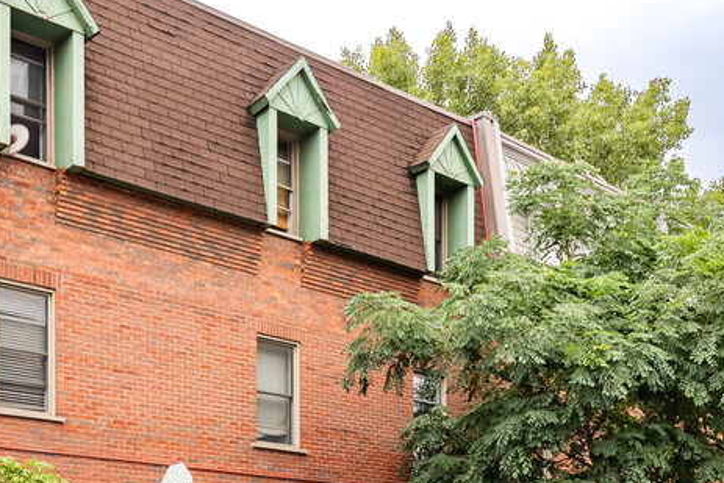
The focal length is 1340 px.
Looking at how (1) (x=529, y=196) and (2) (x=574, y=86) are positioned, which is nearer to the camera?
(1) (x=529, y=196)

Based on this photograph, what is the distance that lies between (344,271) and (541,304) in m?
4.35

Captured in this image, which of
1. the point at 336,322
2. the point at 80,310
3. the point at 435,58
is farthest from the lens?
the point at 435,58

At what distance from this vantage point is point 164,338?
18.8 metres

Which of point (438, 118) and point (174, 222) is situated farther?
point (438, 118)

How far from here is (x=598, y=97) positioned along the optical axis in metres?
42.7

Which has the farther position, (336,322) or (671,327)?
(336,322)

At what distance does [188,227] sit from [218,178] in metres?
0.86

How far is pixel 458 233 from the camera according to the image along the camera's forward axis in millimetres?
23831

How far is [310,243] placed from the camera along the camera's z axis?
21.1m

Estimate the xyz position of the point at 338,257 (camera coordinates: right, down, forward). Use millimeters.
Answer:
(-379, 256, 21672)

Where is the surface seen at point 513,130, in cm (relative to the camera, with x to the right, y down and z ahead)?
(447, -326, 3990)

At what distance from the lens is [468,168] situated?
933 inches

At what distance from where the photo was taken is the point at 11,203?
56.6 ft

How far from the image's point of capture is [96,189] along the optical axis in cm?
1820

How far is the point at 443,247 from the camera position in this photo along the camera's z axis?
78.2 ft

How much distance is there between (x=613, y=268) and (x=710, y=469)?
3.48 metres

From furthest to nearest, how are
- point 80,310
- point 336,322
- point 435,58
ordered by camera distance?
point 435,58 > point 336,322 > point 80,310

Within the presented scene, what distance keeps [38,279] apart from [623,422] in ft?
27.5

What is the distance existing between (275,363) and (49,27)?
622 centimetres

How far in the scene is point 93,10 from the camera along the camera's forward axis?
60.7ft

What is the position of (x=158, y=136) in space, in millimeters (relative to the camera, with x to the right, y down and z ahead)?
(-2853, -1465, 18887)

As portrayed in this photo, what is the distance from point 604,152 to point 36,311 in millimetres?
26369
